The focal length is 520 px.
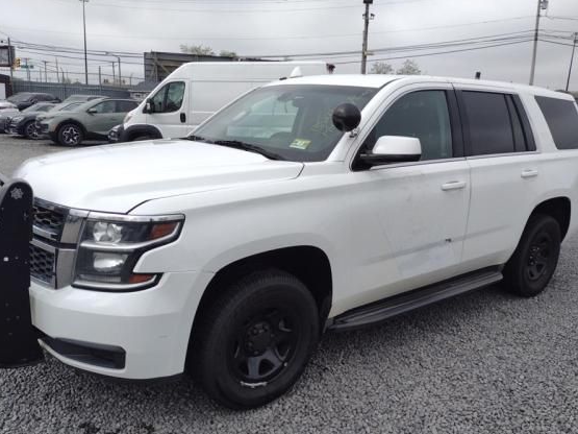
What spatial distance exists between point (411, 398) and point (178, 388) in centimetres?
135

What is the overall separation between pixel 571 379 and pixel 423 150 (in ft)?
5.64

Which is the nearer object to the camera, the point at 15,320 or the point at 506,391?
the point at 15,320

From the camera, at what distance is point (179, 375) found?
246 cm

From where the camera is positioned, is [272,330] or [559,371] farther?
[559,371]

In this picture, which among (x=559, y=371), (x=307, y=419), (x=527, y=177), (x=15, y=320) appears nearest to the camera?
(x=15, y=320)

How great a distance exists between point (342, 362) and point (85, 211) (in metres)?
1.91

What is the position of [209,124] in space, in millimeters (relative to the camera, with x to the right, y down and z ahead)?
(-617, -717, 4070)

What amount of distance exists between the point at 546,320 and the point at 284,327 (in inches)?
98.2

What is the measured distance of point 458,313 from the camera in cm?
433

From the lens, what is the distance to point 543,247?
4.72 meters

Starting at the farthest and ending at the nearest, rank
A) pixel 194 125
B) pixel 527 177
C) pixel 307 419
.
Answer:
1. pixel 194 125
2. pixel 527 177
3. pixel 307 419

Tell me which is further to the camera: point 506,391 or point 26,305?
point 506,391

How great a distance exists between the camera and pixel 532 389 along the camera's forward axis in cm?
316

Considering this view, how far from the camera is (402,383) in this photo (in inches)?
125

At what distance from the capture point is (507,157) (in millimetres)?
4118

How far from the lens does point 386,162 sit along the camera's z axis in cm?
300

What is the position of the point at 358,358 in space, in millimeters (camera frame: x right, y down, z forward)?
(461, 935, 3460)

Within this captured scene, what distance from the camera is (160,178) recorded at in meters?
2.53

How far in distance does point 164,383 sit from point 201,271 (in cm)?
56

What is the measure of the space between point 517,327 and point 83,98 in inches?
840

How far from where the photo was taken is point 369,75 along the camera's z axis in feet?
12.4

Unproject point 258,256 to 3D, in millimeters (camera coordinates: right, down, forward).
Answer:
(-159, 204, 2731)
